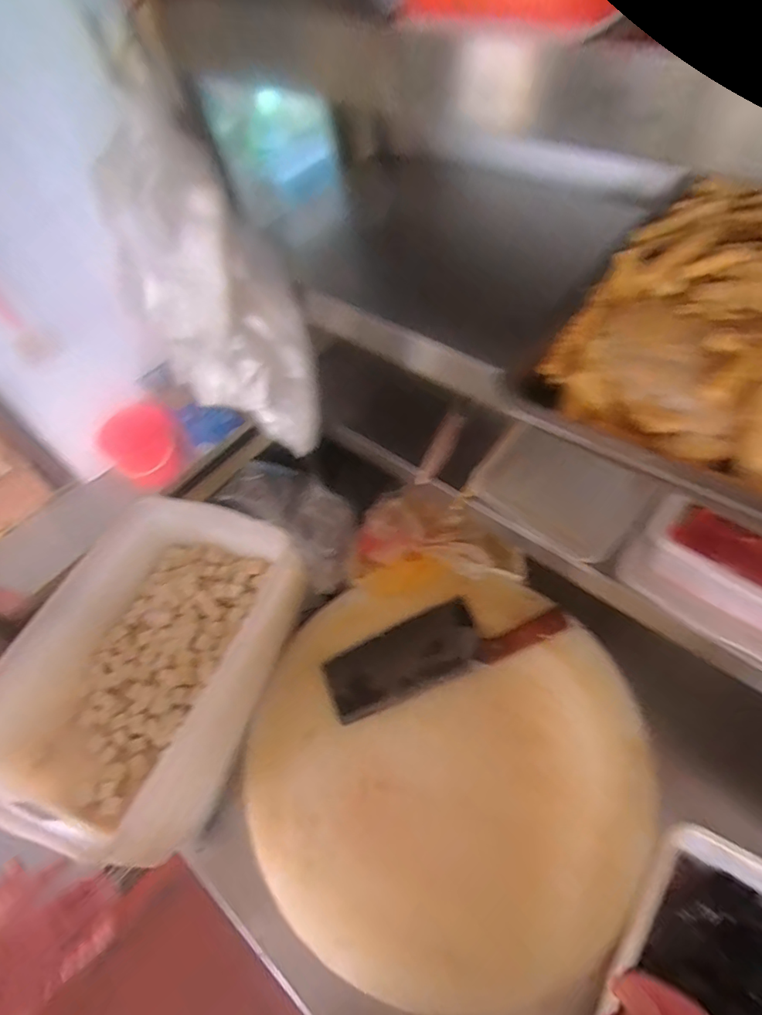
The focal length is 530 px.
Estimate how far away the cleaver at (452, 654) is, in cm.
68.1
